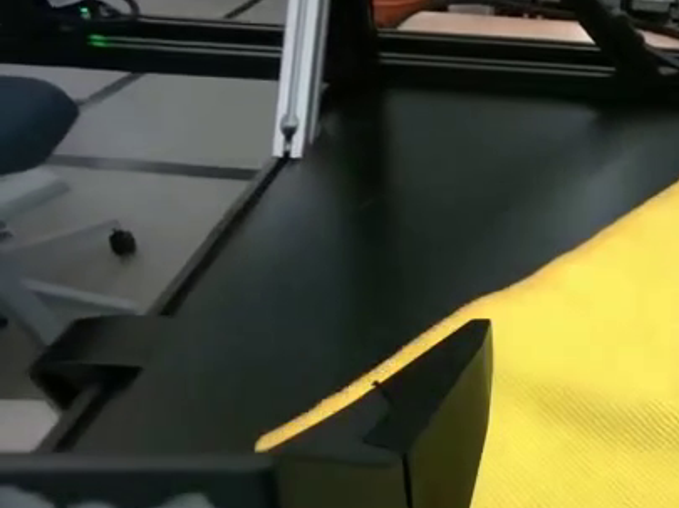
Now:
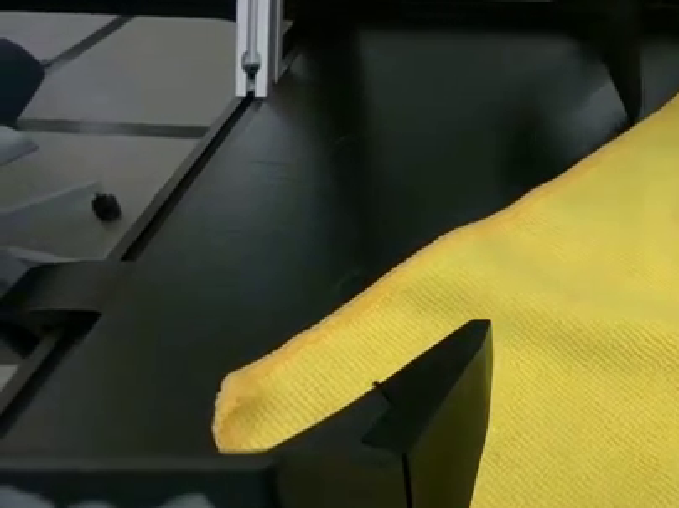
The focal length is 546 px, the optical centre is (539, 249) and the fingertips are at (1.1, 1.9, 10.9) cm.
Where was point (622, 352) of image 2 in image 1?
[640, 427]
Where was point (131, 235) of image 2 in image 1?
[169, 291]
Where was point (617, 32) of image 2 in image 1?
[635, 107]
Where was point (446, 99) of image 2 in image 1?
[472, 166]
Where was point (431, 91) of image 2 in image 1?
[457, 157]
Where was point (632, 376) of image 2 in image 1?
[649, 451]
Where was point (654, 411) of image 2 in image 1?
[670, 488]
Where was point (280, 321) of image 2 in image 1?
[311, 383]
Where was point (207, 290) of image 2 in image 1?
[241, 350]
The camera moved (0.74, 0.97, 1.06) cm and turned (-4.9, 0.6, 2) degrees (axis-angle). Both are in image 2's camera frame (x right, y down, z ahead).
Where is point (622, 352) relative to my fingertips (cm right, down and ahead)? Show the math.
Match in image 1: (640, 427)
Lens distortion: small
Corrected for the turn = (640, 427) rotated by (4.9, -0.6, -2) degrees = (637, 373)
Parallax in y = 373 - 352 = 21 px
Pixels from centre = 373 - 249 = 124 px
Depth = (focal length × move down - pixels from centre × move ahead) / parallax = (546 × 0.97 - 124 × 1.06) / 21 = (529.62 - 131.44) / 21 = 398.18 / 21 = 19.0 cm
Right of the camera = (x - centre x) × depth / focal length = (622 - 539) × 19.0 / 546 = 2.9 cm
Down from the camera = (y - centre y) × depth / focal length = (352 - 249) × 19.0 / 546 = 3.6 cm
From the fingertips = (right, down, depth) - fingertips = (2.9, 3.6, 19.0) - (1.1, 1.9, 10.9) = (1.8, 1.7, 8.1) cm
Between the fingers? no
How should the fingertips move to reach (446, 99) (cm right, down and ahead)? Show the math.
Match in image 1: (472, 166)
Lens distortion: small
Corrected for the turn = (472, 166) rotated by (4.9, -0.6, -2) degrees = (461, 120)
Parallax in y = 120 - 99 = 21 px
Pixels from centre = 120 - 249 = -129 px
Depth = (focal length × move down - pixels from centre × move ahead) / parallax = (546 × 0.97 - (-129) × 1.06) / 21 = (529.62 - (-136.74)) / 21 = 666.36 / 21 = 31.7 cm
Right of the camera = (x - centre x) × depth / focal length = (446 - 539) × 31.7 / 546 = -5.4 cm
Down from the camera = (y - centre y) × depth / focal length = (99 - 249) × 31.7 / 546 = -8.7 cm
From the fingertips = (right, down, depth) - fingertips = (-5.4, -8.7, 31.7) - (1.1, 1.9, 10.9) = (-6.5, -10.6, 20.8) cm
Between the fingers? no
